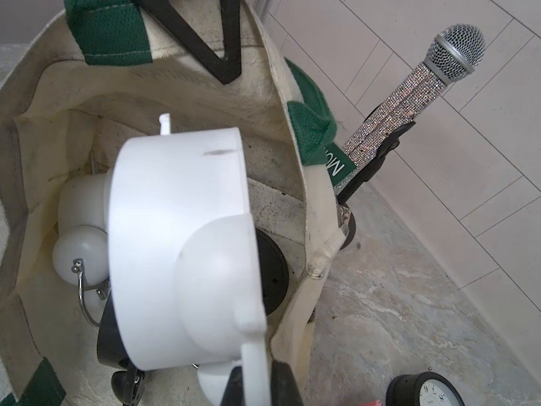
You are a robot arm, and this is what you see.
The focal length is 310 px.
The camera sees the spot at pixel [62, 19] at a depth of 17cm.
Compared with the white alarm clock at [179, 253], the spot at pixel [275, 0] is farther from the lens by 66cm.
The image puts the canvas bag at [39, 108] at a depth of 19cm.
The white alarm clock at [179, 253] and the spot at pixel [489, 197] are 60cm apart.
The distance between the lens and the spot at pixel [428, 247] is 63cm.
